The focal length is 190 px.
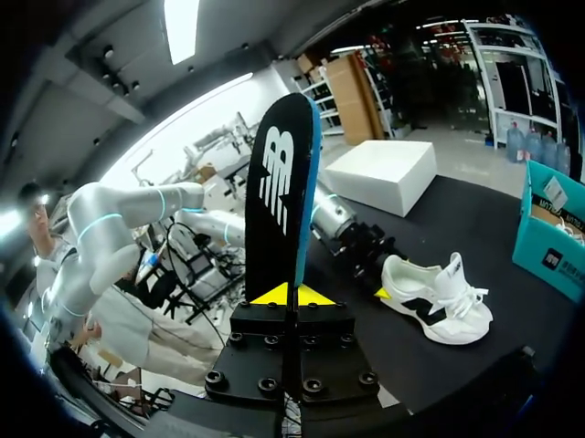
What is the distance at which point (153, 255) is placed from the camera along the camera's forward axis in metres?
1.409

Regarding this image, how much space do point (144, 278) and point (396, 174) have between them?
2.010 meters

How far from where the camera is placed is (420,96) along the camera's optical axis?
3.562 m

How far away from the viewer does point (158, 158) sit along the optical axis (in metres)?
3.613

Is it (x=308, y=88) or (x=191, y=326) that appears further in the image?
(x=308, y=88)

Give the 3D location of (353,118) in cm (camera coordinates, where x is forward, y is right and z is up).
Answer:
(314.1, 111.5, 178.5)

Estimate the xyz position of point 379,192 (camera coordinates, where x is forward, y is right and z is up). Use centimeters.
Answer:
(60.2, 29.2, 7.6)

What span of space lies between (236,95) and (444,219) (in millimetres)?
4943

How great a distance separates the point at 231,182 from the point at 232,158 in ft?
5.336

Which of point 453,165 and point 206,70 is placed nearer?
point 453,165

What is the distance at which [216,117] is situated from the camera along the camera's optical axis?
3.959m

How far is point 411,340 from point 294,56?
5767 millimetres

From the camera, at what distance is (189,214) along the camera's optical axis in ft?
1.929

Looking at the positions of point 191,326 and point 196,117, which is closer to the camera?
point 191,326

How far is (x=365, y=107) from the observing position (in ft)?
9.298

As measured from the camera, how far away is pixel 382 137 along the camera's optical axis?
3063 millimetres

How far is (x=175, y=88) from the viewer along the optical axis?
3.250m
